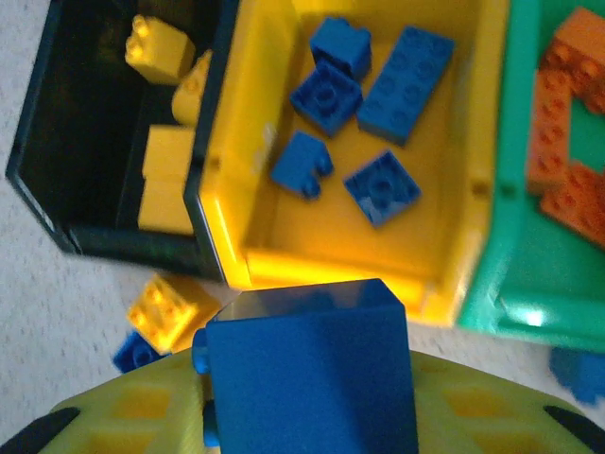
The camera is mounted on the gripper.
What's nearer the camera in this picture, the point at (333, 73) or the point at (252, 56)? Should be the point at (252, 56).
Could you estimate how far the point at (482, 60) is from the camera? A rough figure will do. Approximately 149 millimeters.
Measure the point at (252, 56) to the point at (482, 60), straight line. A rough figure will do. roughly 103 millimeters
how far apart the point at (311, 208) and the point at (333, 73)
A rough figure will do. I get 82 millimeters.
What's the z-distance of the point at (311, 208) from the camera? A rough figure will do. It's 233 millimeters away.
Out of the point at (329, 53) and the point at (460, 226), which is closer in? The point at (460, 226), it seems.
